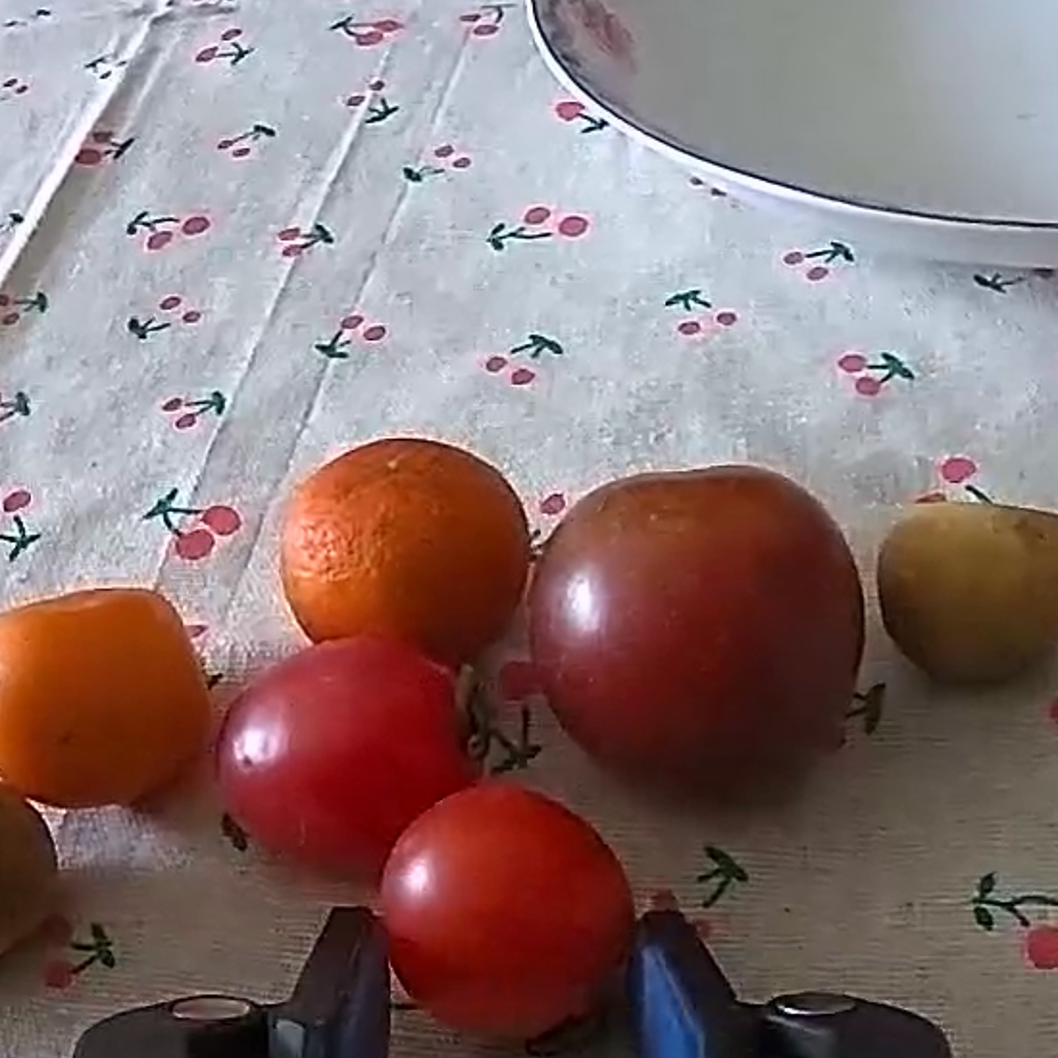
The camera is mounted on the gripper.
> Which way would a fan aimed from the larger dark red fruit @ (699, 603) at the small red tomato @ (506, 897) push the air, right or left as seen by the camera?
left
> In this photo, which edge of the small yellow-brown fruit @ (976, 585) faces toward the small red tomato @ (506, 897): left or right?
left
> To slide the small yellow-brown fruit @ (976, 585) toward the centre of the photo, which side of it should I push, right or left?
right
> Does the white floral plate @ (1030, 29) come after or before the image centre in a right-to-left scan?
before
